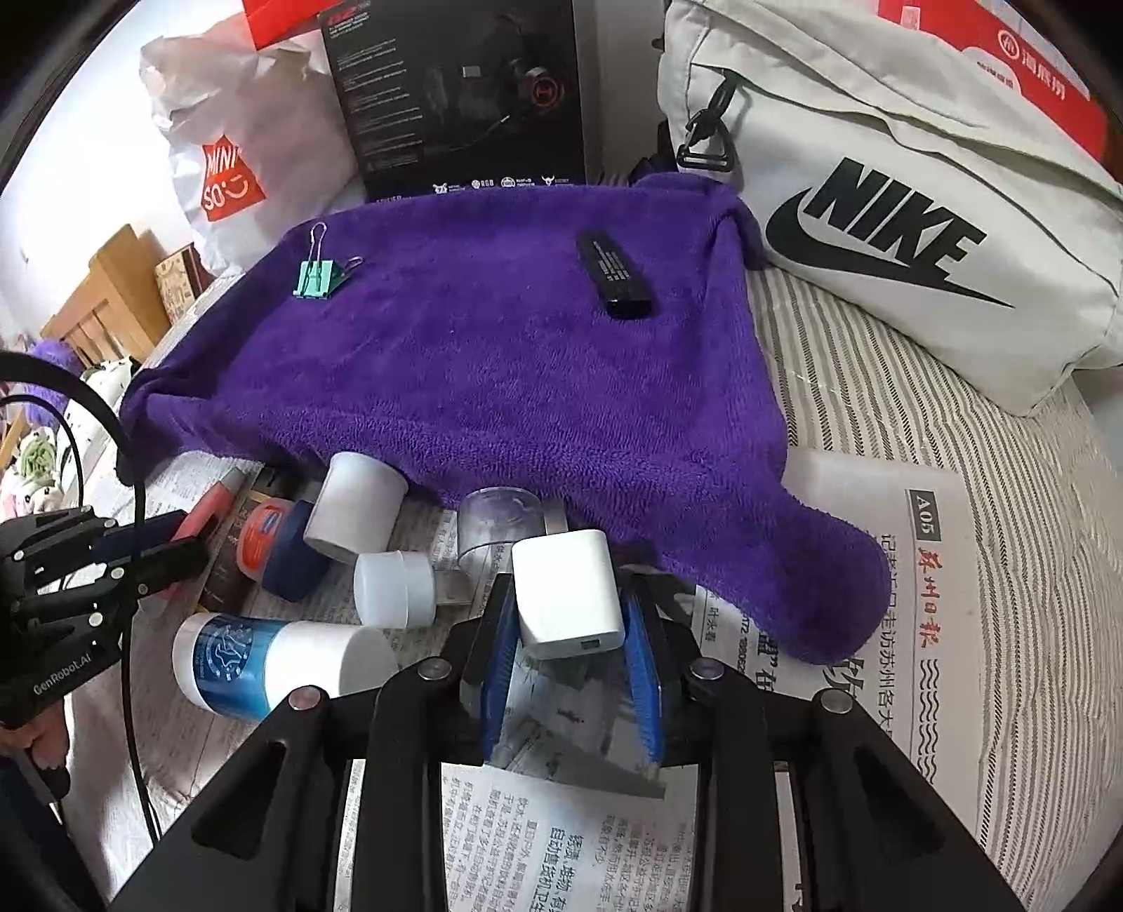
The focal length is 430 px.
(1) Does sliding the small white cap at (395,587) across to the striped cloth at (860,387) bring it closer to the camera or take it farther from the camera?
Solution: farther
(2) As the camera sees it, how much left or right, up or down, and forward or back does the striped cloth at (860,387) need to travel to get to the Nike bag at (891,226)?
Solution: right by 2.1 centimeters, up by 8.1 centimeters, back by 2.7 centimeters
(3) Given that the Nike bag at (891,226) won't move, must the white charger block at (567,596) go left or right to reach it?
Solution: right
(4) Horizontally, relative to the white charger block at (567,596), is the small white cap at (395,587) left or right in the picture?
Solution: left
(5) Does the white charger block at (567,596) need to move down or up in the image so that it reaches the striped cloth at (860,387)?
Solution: up
